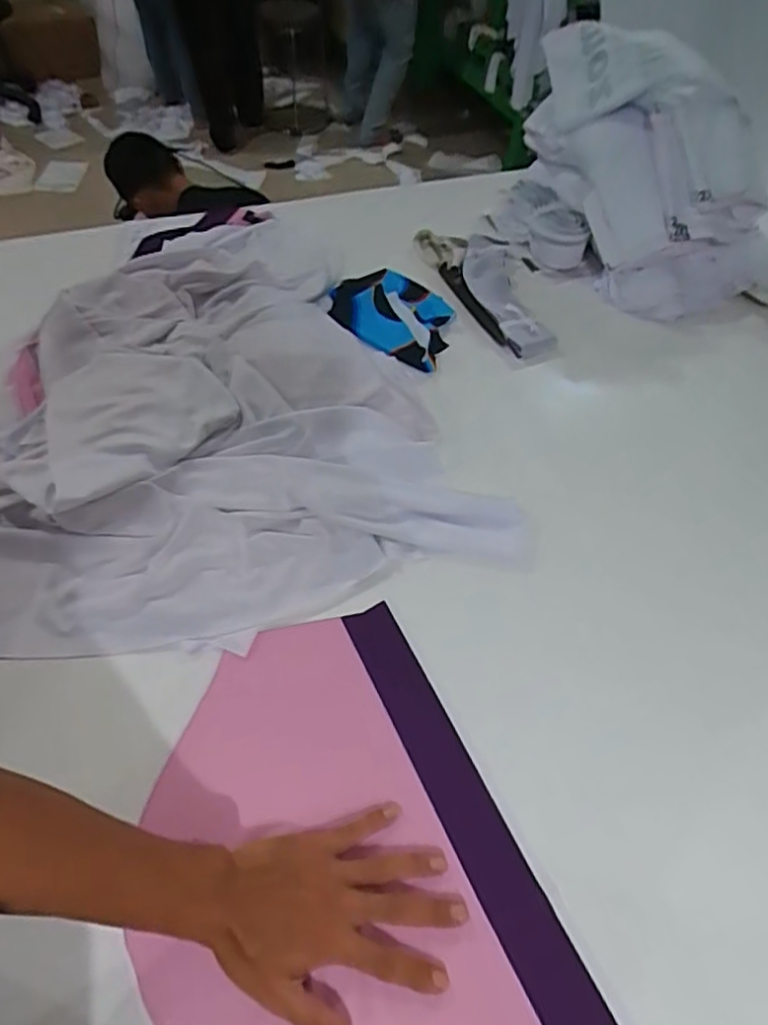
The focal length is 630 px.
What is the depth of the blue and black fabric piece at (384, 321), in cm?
87.0
